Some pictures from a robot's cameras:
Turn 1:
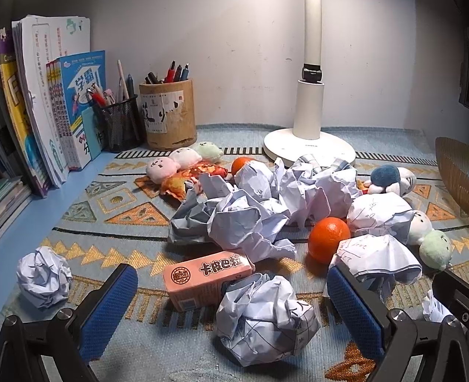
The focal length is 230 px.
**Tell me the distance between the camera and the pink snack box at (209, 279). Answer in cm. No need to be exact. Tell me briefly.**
The pink snack box at (209, 279) sits about 13 centimeters away.

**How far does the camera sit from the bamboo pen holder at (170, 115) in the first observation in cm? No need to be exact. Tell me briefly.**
About 35 centimeters from the camera.

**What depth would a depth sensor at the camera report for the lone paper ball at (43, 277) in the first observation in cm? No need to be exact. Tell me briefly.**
It's 13 centimeters away.

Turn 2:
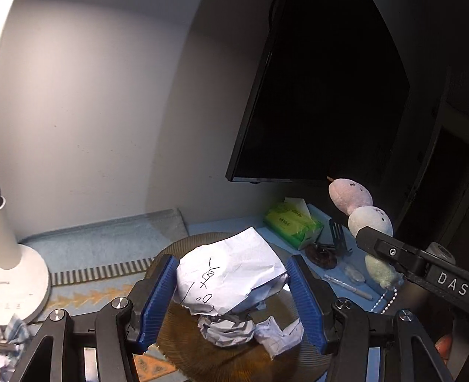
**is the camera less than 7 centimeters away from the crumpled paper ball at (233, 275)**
No.

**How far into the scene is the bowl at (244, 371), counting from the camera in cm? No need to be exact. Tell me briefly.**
22 centimeters from the camera.

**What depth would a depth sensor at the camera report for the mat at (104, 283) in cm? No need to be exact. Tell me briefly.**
Approximately 28 centimeters.

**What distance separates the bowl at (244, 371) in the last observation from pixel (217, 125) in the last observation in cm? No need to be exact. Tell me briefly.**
41 centimeters or so.

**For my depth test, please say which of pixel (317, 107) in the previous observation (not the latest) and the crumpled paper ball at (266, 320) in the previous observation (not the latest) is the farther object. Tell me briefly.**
I think pixel (317, 107) in the previous observation (not the latest).

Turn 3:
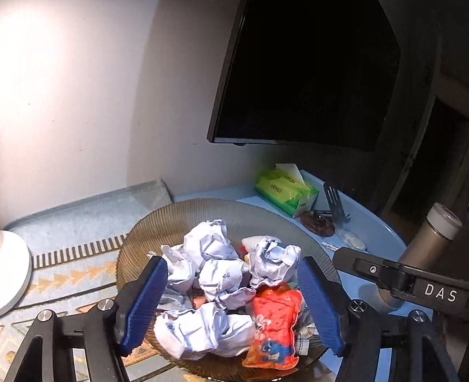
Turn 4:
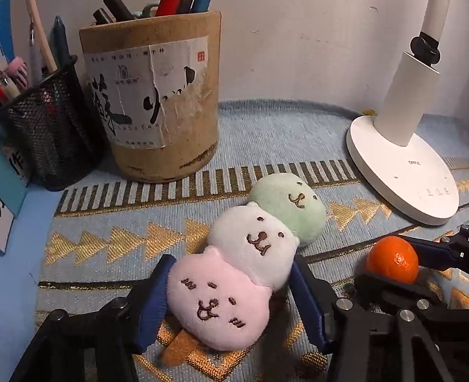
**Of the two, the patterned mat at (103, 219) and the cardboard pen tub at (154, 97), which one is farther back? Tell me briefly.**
The patterned mat, I'd say.

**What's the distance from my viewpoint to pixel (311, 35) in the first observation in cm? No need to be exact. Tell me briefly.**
It's about 29 centimeters away.

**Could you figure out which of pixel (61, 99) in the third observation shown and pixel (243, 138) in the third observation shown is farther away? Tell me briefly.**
Pixel (243, 138) in the third observation shown, by depth.

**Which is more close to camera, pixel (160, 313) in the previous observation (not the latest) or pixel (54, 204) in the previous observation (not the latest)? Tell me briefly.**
Closer: pixel (160, 313) in the previous observation (not the latest)

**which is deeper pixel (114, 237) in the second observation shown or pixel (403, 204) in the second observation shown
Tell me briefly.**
I'd go with pixel (403, 204) in the second observation shown.

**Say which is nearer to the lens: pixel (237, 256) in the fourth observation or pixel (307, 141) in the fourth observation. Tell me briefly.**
Pixel (237, 256) in the fourth observation is the nearer one.

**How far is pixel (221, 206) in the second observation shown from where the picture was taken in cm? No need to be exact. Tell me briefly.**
53 centimeters from the camera.

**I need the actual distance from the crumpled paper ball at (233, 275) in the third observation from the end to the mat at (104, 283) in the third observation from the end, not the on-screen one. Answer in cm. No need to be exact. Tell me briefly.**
About 28 centimeters apart.

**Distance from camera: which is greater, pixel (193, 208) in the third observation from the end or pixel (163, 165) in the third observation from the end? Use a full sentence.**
Pixel (193, 208) in the third observation from the end, it's more distant.

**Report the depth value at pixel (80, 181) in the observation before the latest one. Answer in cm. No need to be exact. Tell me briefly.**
32 centimeters from the camera.

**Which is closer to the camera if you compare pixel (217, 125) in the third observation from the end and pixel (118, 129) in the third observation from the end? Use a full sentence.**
The nearer one is pixel (118, 129) in the third observation from the end.

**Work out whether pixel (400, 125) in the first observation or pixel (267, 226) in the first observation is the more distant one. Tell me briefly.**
Pixel (400, 125) in the first observation is the farther one.

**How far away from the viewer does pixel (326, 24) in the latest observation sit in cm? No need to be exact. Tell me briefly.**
Roughly 17 centimeters from the viewpoint.

